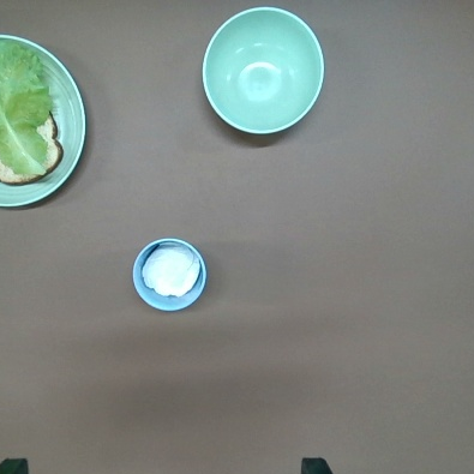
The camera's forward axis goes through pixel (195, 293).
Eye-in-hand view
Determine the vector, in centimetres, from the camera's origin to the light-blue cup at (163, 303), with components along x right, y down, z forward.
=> (-3.8, 1.2, 55.7)
